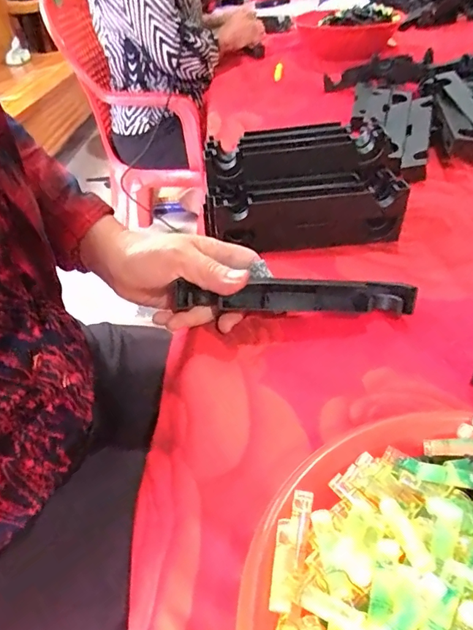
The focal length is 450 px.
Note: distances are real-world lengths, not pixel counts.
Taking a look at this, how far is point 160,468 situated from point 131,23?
922 mm

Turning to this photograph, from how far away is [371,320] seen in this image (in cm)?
39.3

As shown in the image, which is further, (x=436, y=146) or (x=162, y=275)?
(x=436, y=146)

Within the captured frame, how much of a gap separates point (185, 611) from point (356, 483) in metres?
0.113

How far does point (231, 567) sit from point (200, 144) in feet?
3.169

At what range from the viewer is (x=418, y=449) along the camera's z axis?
10.75 inches

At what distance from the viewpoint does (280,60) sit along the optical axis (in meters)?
1.045

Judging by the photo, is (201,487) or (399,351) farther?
(399,351)

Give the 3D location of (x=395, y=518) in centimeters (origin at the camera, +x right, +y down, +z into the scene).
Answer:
(8.2, 10.6, 22.7)

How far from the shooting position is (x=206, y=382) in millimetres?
337

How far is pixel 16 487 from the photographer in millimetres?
284

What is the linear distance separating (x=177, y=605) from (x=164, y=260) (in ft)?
0.778

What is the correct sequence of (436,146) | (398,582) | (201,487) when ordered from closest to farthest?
1. (398,582)
2. (201,487)
3. (436,146)

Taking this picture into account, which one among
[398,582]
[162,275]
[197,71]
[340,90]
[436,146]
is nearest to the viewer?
[398,582]

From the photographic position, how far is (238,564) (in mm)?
224

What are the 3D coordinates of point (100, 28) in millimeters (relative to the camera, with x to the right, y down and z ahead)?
(-288, -599, 995)

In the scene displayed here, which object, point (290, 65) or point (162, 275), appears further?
point (290, 65)

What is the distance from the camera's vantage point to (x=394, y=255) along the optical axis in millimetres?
486

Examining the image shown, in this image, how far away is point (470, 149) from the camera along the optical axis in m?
0.690

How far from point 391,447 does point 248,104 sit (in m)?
0.917

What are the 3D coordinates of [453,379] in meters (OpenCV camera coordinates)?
(0.161, 0.049, 0.339)

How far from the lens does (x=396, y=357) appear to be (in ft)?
1.167

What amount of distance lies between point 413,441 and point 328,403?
65 mm
